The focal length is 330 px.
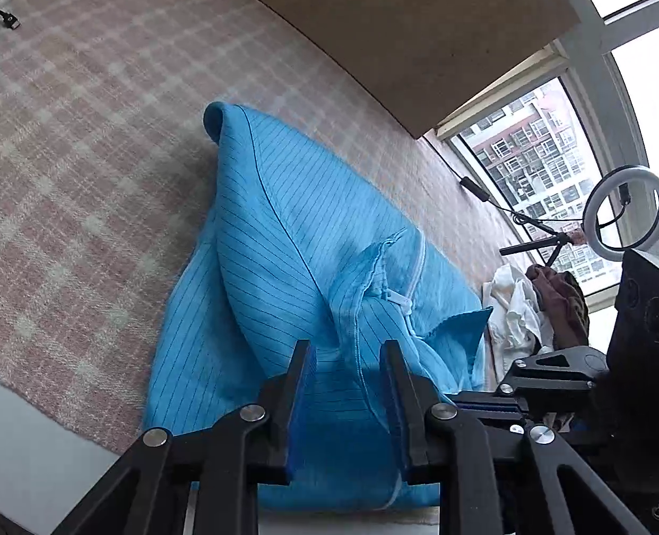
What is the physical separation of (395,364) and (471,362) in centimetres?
17.7

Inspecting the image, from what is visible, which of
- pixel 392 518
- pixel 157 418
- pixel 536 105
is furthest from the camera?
pixel 536 105

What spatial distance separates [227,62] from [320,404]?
30.7 cm

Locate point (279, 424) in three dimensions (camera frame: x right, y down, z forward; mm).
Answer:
(-12, 36, 68)

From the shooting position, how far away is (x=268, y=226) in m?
0.159

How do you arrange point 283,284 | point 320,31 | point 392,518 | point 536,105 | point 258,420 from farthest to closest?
point 536,105, point 320,31, point 392,518, point 283,284, point 258,420

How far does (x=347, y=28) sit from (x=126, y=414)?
500mm

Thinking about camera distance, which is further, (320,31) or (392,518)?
(320,31)

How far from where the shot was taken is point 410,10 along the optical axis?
342mm

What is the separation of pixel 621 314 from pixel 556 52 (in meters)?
0.521

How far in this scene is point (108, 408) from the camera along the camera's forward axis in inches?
4.88

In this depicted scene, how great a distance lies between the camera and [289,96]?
0.307 metres

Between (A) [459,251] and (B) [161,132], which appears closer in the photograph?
(B) [161,132]

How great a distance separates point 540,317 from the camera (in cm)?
44.7

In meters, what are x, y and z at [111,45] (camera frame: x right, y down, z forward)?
(-0.187, -0.184, 0.178)

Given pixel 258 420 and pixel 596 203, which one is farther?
pixel 596 203

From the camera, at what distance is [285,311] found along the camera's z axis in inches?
5.90

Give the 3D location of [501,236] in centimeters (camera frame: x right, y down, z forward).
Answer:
(36.2, -6.5, 61.8)

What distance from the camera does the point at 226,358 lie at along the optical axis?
148 mm

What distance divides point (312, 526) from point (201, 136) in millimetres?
285

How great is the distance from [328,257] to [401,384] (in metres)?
0.121

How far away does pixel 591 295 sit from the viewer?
2.783ft

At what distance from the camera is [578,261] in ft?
2.638
